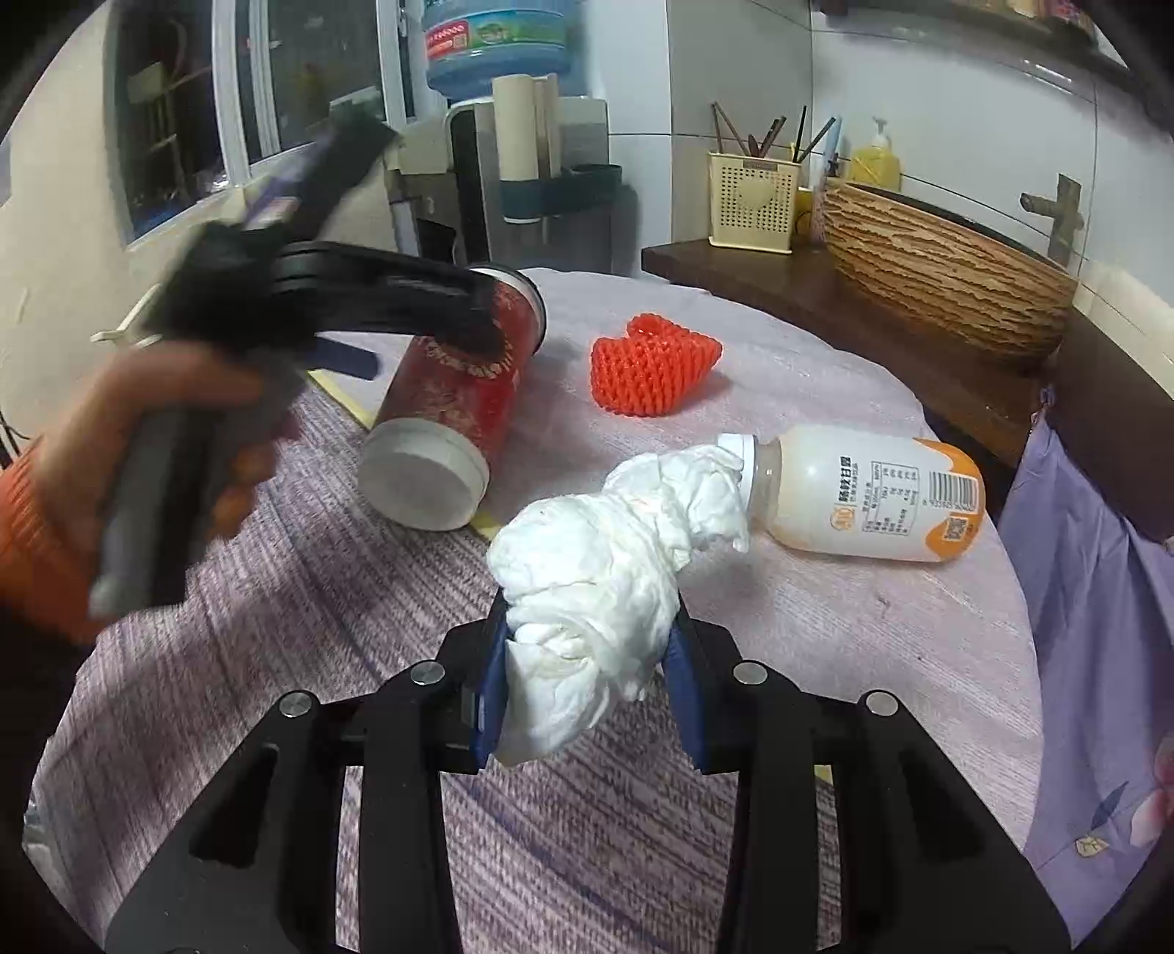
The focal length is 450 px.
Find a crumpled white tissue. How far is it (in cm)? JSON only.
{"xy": [610, 558], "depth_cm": 11.4}
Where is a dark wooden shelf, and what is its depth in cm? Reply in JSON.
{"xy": [808, 294], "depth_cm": 46.5}
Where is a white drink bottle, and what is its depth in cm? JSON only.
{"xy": [866, 496], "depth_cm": 16.6}
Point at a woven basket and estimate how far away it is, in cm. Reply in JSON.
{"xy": [947, 272], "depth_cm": 29.9}
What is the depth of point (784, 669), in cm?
16.3
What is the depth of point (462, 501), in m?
0.208
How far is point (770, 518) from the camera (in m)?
0.191
